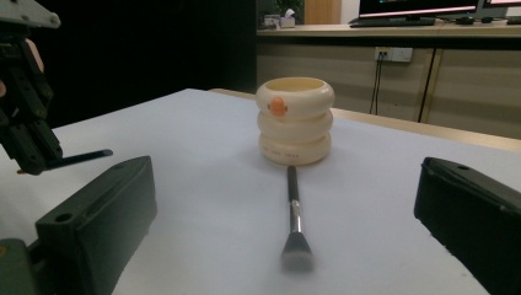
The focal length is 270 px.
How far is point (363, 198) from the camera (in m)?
0.288
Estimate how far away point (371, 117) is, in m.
0.549
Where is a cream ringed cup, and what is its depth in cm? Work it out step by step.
Location: (295, 121)
Edge pixels: (257, 121), (332, 121)
Size in pixels = 332 - 257 = 75 px
Physical size ≈ 9.7 cm
Depth = focal length × physical size / size in pixels = 270 × 9.7 / 75 = 34.9 cm
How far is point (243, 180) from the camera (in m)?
0.335
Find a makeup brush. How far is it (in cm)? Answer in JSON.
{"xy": [293, 213], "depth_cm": 26.0}
